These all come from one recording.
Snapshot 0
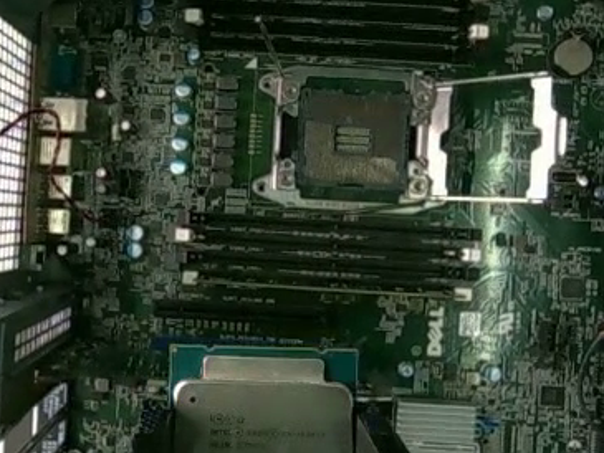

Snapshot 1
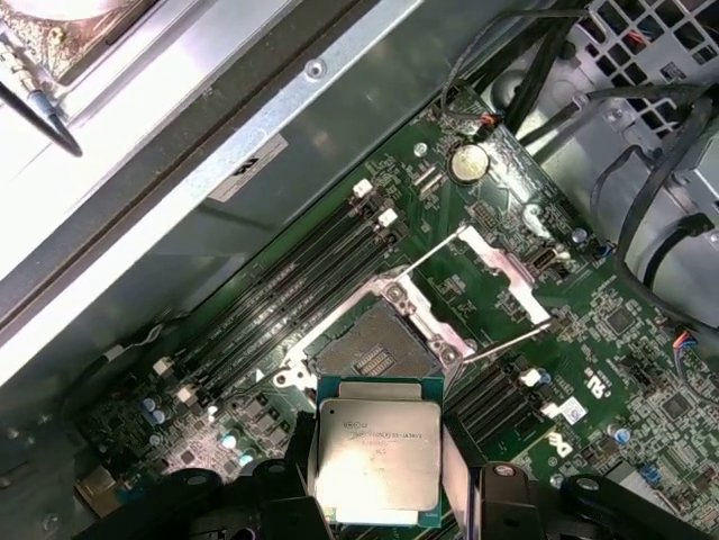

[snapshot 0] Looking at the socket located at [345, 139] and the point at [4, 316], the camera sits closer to the point at [4, 316].
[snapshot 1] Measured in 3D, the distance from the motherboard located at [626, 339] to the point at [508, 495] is 8 in.
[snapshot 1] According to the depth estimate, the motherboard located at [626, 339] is 10 in from the camera.
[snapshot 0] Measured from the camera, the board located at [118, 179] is 14 in away.
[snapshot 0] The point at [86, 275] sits 14 in from the camera.
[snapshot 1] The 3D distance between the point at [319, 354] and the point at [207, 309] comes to 3 in.
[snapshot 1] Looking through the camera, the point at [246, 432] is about 10 in away.
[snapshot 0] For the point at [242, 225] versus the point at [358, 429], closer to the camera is the point at [358, 429].
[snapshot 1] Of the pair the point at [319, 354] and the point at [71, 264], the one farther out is the point at [319, 354].
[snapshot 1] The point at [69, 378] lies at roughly 8 in from the camera.
